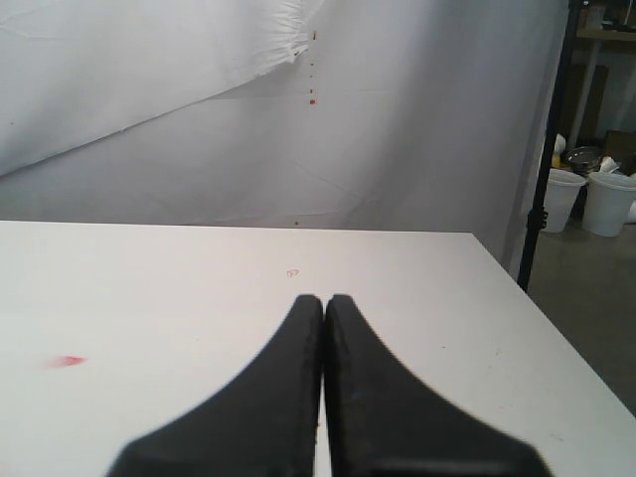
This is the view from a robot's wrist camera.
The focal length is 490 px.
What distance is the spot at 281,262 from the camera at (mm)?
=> I'd estimate 624 mm.
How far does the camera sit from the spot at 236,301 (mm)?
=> Its depth is about 532 mm.
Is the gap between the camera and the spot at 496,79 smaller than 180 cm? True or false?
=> true
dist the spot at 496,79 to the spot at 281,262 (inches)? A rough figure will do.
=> Roughly 24 in in a straight line.
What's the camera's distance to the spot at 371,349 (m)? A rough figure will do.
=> I'd say 0.09 m.
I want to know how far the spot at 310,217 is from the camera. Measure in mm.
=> It's about 1018 mm away.
